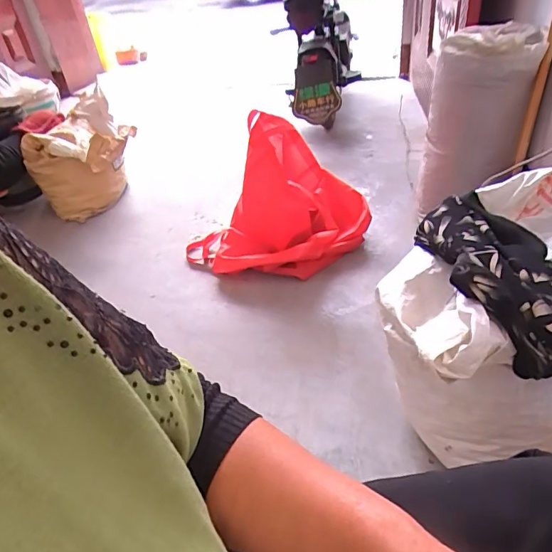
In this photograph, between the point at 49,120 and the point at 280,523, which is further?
the point at 49,120

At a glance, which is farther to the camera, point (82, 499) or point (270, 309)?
point (270, 309)

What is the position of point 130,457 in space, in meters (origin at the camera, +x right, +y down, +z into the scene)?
(-0.066, 0.082, 0.206)

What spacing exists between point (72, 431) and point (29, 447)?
0.062 feet

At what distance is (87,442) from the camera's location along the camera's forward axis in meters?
0.19

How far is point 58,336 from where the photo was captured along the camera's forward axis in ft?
0.63

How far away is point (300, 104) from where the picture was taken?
7.208 feet

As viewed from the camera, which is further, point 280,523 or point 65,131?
point 65,131

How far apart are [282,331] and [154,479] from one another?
0.97 meters

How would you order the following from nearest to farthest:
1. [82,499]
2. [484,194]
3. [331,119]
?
1. [82,499]
2. [484,194]
3. [331,119]

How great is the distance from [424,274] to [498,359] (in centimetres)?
18.6

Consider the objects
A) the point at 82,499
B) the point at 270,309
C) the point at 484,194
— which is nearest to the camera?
the point at 82,499

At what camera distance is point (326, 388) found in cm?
104.7

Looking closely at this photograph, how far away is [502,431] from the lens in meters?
0.68

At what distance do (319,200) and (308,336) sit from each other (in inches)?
15.41

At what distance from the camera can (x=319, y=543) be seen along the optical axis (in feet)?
0.84

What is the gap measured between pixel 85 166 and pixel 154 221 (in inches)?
13.72

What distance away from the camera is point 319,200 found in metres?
1.29

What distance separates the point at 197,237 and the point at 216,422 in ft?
4.46

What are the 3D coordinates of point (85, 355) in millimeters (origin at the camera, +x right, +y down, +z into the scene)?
(-83, 35, 200)

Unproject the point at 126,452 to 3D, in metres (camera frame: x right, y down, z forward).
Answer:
(-0.067, 0.080, 0.205)

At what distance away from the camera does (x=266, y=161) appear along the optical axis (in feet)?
4.38

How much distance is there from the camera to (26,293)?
185 mm
